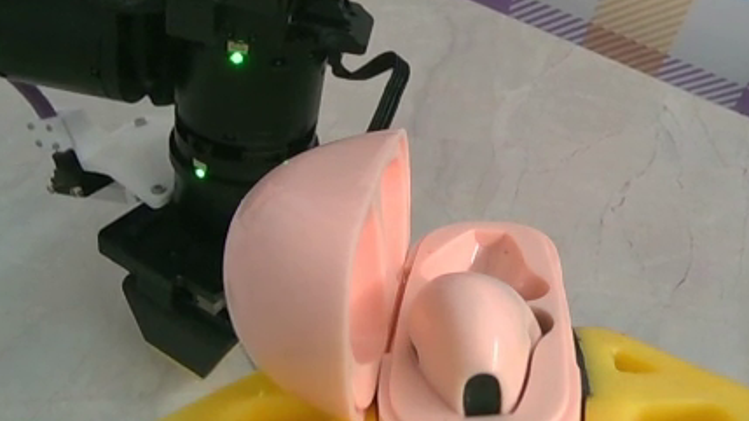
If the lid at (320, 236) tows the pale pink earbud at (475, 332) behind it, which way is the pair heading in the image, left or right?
left
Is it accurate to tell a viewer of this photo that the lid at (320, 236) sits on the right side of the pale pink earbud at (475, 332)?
no
